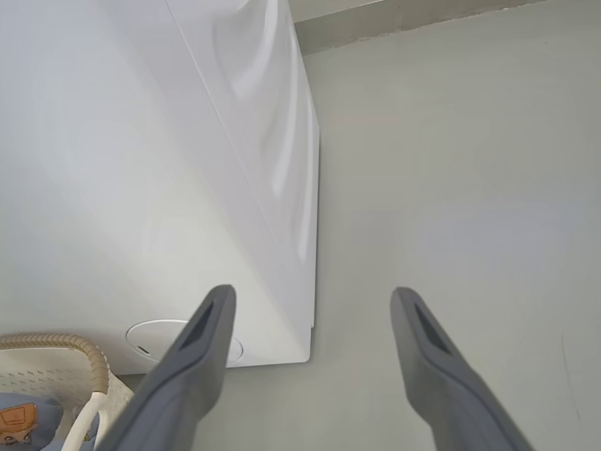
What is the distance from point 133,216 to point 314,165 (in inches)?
13.52

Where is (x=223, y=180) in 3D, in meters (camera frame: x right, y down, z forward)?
(-0.044, -0.026, 0.231)

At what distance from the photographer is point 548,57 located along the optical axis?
0.652 m

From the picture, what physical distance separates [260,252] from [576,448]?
283 mm

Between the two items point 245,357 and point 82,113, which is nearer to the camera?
point 82,113

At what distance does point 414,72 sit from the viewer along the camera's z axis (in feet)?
2.375

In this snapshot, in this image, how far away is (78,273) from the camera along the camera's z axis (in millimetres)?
279

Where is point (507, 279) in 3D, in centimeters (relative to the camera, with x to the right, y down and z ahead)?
(21.2, 5.6, 40.5)

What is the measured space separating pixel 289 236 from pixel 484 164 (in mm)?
313

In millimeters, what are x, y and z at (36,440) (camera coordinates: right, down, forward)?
(-242, 197, 353)

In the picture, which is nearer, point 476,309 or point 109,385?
point 109,385

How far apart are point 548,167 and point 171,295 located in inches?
18.42

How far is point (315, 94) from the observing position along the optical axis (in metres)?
0.760

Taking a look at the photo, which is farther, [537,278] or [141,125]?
[537,278]

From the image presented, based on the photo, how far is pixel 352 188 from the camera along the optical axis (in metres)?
0.558

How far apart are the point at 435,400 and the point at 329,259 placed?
0.408m

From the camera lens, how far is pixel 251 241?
263 mm

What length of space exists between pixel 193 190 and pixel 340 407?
0.258m

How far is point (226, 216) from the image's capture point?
0.231m

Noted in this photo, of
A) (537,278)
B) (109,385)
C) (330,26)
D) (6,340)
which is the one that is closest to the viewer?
(109,385)

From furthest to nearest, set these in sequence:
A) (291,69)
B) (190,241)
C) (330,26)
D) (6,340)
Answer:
(330,26) → (291,69) → (6,340) → (190,241)

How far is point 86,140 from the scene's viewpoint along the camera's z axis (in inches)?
7.51

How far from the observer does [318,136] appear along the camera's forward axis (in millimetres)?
636
